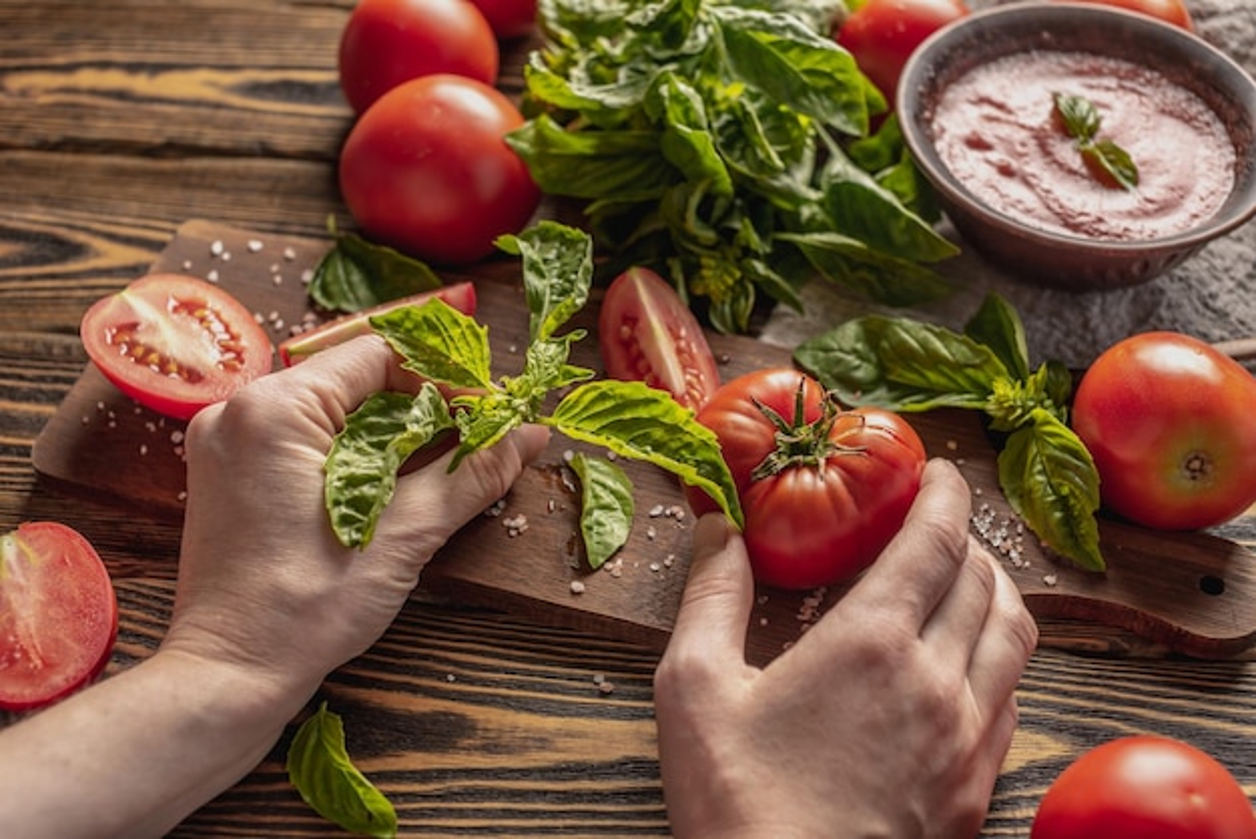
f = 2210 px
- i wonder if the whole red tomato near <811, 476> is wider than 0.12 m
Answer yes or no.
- No
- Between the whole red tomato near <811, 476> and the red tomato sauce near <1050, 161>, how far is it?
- They're about 0.180 m apart.
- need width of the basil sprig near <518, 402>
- Close to 0.114 m.
